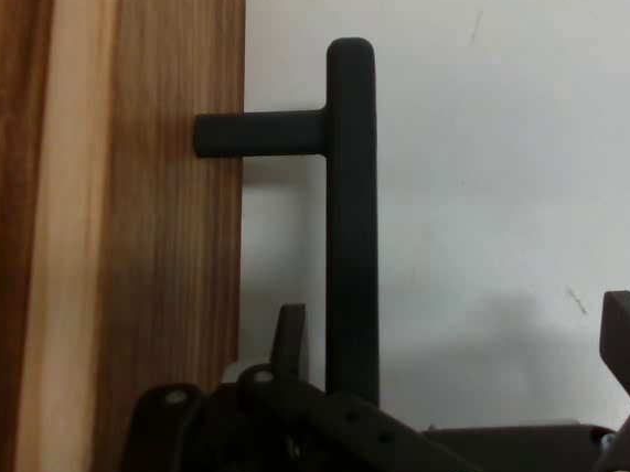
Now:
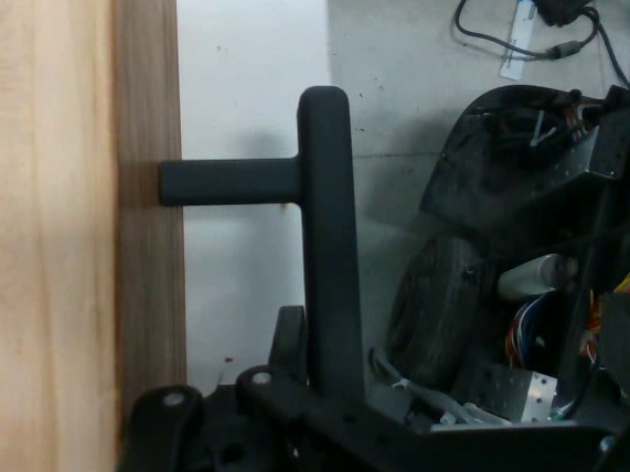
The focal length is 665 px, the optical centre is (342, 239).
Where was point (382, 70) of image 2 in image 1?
out of view
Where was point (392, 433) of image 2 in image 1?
on the gripper
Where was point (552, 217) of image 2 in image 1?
out of view
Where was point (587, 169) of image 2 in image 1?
out of view
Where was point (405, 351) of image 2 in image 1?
out of view
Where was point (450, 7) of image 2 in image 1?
out of view
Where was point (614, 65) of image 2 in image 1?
out of view
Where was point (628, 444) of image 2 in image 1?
on the gripper
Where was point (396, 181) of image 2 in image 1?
out of view
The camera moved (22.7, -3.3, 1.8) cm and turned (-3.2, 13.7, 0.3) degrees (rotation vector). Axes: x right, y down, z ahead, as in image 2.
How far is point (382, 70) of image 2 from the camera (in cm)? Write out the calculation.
Match in image 1: out of view, so can't triangulate
Depth by eye: about 79.5 cm
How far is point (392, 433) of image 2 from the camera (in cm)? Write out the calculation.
Match in image 1: it moves with the camera, so can't triangulate
Depth by eye: about 10.9 cm
